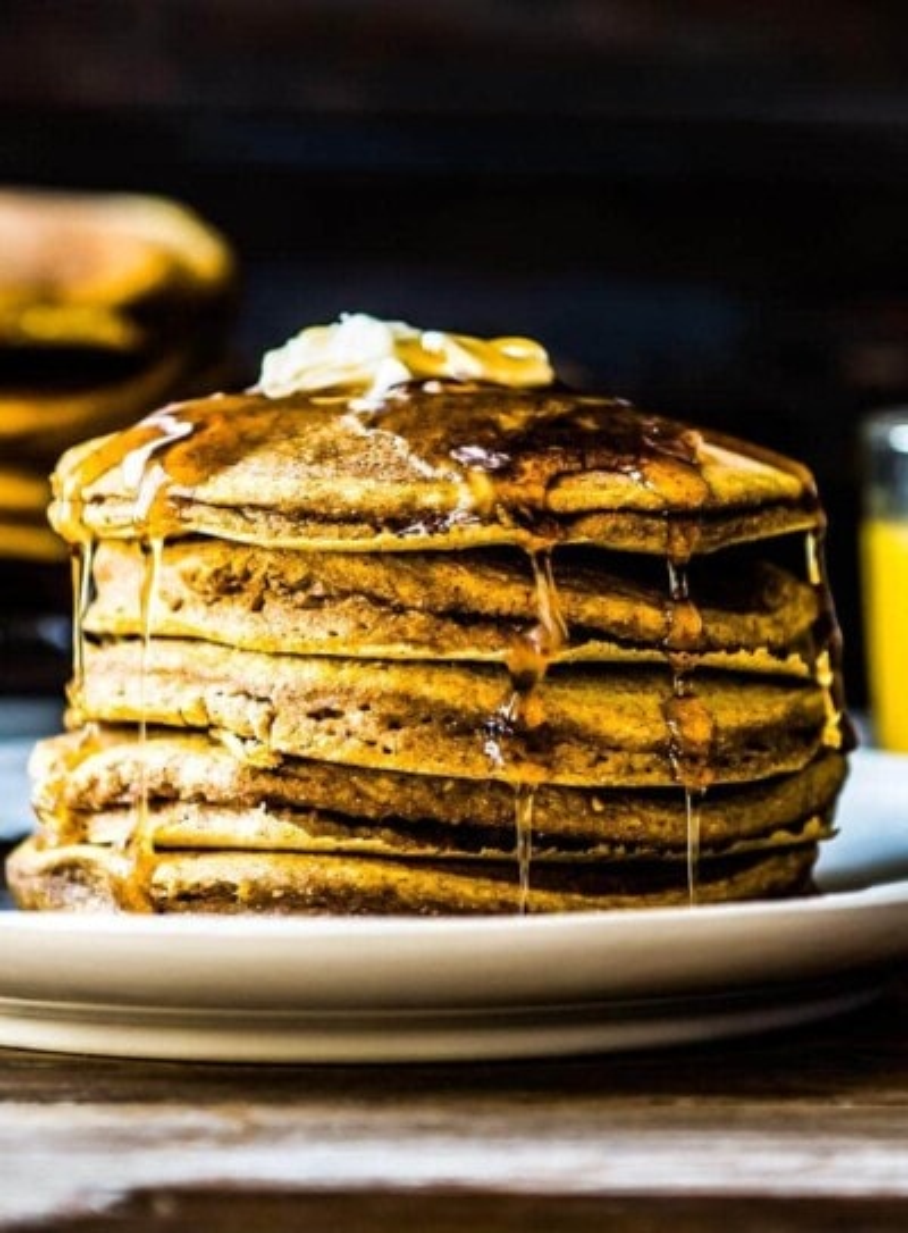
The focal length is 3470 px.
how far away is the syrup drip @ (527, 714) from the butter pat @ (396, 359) About 2.8 in
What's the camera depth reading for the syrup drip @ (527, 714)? About 19.9 in
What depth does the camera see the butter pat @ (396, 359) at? About 21.6 in
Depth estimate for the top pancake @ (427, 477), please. About 19.9 in
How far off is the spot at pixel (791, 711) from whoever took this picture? About 21.2 in
